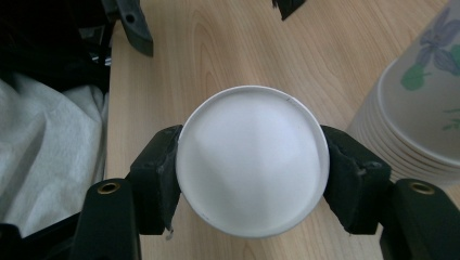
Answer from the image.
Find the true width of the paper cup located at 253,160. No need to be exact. Roughly 47 mm.
